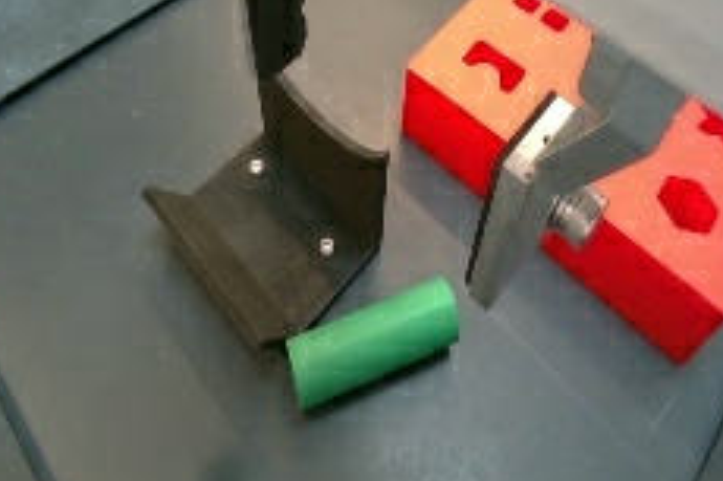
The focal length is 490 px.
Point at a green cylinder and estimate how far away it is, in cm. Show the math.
Pixel: (375, 344)
Endpoints: (293, 377), (458, 306)
Apparent size = sqrt((458 - 293)^2 + (377 - 306)^2) = 180 px
True size: about 10.1 cm
Depth = focal length * true size / apparent size = 490 * 10.1 / 180 = 27.5 cm
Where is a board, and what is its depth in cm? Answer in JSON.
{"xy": [473, 105], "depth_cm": 33.6}
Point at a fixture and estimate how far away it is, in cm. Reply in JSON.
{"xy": [281, 209], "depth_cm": 34.9}
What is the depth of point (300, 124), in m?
0.333
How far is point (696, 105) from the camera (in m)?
0.339
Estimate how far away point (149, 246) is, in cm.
34.3
